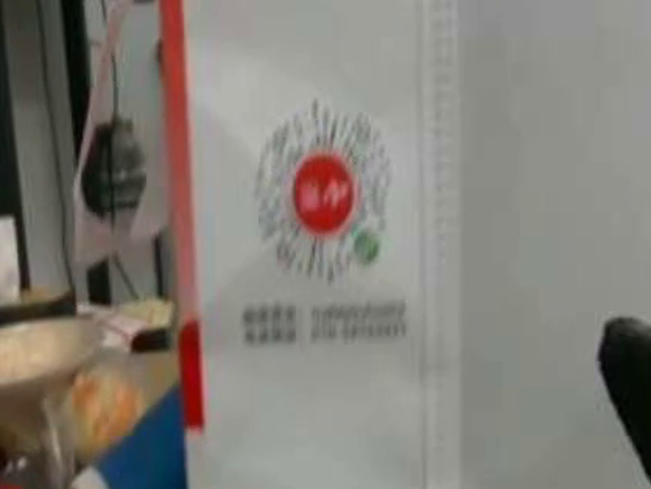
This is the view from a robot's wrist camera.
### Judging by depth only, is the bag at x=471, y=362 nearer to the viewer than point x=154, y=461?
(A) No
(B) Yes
(B)

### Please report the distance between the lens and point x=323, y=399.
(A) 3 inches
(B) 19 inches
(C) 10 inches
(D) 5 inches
(C)

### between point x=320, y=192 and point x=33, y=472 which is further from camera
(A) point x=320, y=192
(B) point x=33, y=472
(B)

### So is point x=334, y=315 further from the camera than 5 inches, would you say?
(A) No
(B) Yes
(B)

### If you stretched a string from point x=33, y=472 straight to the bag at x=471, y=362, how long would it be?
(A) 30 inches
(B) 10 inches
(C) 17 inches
(C)

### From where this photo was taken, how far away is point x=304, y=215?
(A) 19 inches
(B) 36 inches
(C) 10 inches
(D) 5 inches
(C)

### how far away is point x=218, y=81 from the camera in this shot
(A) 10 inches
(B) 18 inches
(A)

